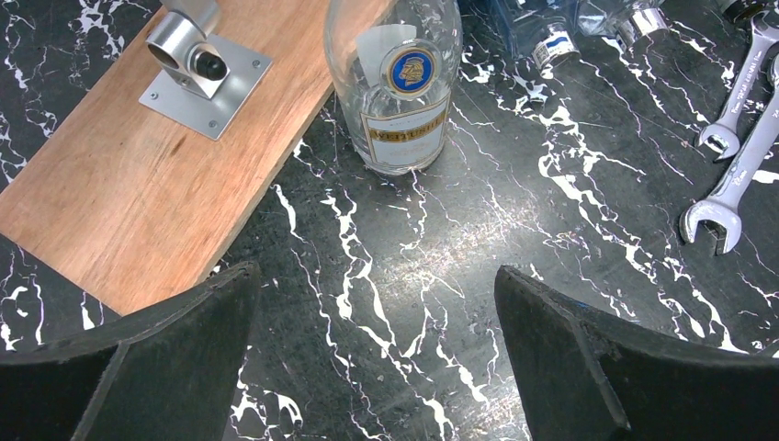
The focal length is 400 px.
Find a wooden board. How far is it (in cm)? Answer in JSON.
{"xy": [130, 199], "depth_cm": 36.0}
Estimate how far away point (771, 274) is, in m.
0.313
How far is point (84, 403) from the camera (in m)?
0.062
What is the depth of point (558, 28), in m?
0.322
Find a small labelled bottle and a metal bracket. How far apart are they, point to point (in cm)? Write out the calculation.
Small labelled bottle: pixel (393, 39), depth: about 21.7 cm
Metal bracket: pixel (201, 87), depth: about 36.1 cm
Gap in the image plane: about 17.3 cm
Depth gap = 36.1 - 21.7 = 14.4 cm
Straight-line distance = sqrt(gap in the image plane^2 + depth gap^2) = sqrt(17.3^2 + 14.4^2) = 22.5 cm
